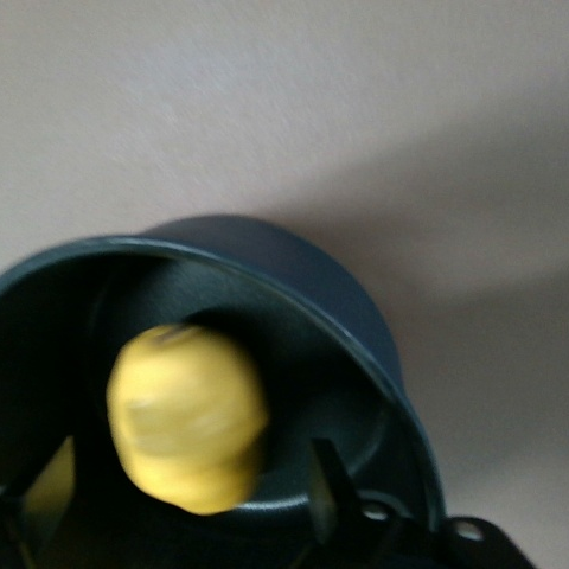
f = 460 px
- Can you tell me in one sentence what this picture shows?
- A blurry, rounded yellow object, possibly a fruit or vegetable, sits inside a dark pot on a plain light surface, with black gripper parts at the bottom edge.
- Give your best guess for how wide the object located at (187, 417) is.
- approximately 61 millimetres
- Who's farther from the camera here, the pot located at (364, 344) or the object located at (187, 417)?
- the object located at (187, 417)
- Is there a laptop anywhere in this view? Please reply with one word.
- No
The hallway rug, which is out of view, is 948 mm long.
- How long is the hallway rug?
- 948 mm
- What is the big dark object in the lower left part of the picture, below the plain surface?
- A dark pot
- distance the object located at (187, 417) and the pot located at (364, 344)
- approximately 76 millimetres
